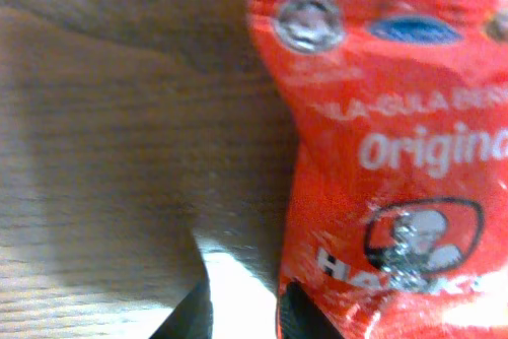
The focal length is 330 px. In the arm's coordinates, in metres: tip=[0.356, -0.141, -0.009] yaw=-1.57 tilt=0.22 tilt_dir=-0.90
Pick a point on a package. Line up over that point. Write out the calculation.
Package: pixel (420, 81)
Spot straight below the gripper: (239, 294)
Gap right in the picture ~ 0.035 m
Gap up in the picture ~ 0.061 m
Picture right, in the arm's axes = (cos(yaw), sin(yaw)) = (cos(-1.57), sin(-1.57)) = (0.001, -1.000)
Picture up, in the arm's axes = (-sin(yaw), cos(yaw)) = (1.000, 0.001)
Move = gap right * picture right + gap up * picture up = 0.035 * (0.001, -1.000) + 0.061 * (1.000, 0.001) = (0.061, -0.035) m
Target = tip + move = (0.356, -0.141) + (0.061, -0.035) = (0.417, -0.176) m
Distance to move = sqrt(0.061**2 + (-0.035)**2) = 0.070 m
Already lined up (within 0.02 m)? 0.070 >= 0.02, so no
